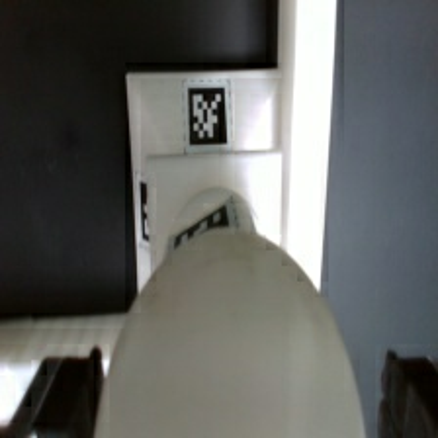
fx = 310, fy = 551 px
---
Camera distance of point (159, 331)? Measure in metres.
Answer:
0.064 meters
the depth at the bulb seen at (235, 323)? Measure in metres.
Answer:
0.062 meters
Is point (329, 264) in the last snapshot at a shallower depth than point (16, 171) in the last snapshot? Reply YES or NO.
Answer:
NO
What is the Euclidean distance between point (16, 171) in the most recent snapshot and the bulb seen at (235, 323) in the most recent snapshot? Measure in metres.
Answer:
0.169 meters
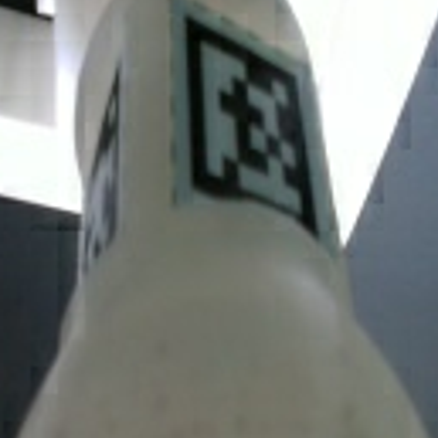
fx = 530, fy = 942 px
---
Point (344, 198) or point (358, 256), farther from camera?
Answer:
Point (358, 256)
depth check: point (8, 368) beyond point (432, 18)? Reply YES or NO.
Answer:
YES
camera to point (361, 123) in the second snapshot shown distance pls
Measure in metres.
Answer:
0.167 meters
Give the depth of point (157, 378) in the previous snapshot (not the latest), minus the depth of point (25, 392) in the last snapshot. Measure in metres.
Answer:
-0.218 meters
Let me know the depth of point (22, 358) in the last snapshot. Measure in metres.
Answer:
0.265 meters
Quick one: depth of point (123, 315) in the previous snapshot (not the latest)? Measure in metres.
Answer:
0.197 meters
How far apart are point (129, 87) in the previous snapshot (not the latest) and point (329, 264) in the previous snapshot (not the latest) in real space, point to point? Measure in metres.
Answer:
0.144 meters
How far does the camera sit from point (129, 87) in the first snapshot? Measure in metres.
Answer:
0.174 meters
